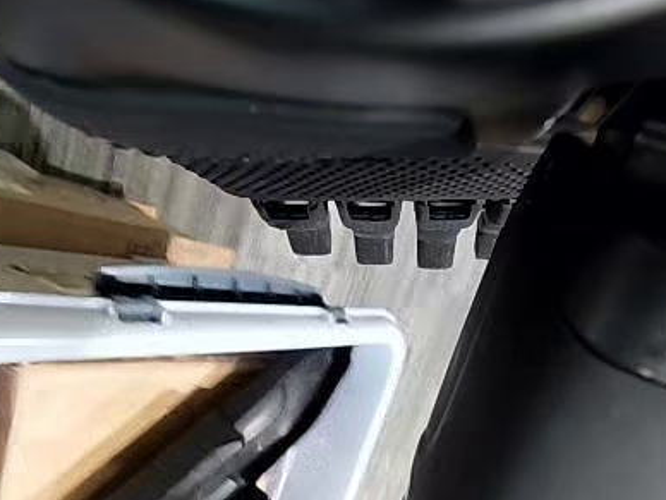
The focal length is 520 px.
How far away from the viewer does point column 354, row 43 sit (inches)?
1.9 inches

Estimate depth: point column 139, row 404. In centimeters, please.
40.6 centimeters

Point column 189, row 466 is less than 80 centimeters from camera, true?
yes

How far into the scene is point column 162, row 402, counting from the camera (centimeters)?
41.9 centimeters

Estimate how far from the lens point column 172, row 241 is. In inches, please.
22.8 inches

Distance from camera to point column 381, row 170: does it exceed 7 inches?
no

